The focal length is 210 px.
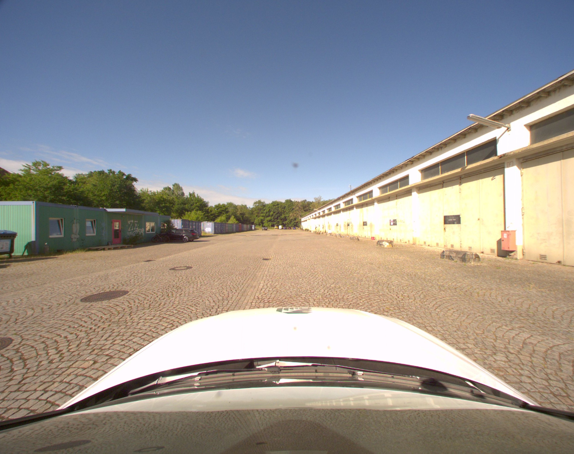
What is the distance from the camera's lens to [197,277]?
21.6ft

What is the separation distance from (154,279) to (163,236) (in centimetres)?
1752

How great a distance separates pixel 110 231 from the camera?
17557 mm

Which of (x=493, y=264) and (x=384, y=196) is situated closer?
(x=493, y=264)

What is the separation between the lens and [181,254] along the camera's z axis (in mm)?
13049

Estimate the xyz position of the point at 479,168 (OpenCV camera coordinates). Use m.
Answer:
(8.29, -2.50, 9.46)

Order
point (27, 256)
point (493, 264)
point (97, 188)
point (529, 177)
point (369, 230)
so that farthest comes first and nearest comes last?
1. point (97, 188)
2. point (369, 230)
3. point (27, 256)
4. point (529, 177)
5. point (493, 264)

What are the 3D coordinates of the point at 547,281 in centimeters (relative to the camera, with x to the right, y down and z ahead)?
(599, 129, 502)

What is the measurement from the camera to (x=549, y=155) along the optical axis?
23.1 ft

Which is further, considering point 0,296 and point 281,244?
point 281,244

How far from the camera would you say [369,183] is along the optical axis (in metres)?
21.1

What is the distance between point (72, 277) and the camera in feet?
23.8

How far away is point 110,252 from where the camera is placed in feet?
45.2

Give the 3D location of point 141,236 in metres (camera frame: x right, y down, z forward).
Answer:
(-13.71, 0.97, 19.75)

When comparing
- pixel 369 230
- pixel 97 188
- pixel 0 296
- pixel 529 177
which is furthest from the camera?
pixel 97 188

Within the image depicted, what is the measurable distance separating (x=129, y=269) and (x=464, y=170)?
1496 centimetres

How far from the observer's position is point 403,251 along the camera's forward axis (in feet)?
37.6

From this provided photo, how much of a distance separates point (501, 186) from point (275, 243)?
50.6 feet

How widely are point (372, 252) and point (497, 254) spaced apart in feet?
15.9

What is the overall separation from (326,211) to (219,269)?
37.5m

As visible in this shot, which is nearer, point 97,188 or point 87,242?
point 87,242

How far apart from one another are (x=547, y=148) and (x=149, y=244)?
25298 millimetres

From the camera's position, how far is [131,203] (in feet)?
154
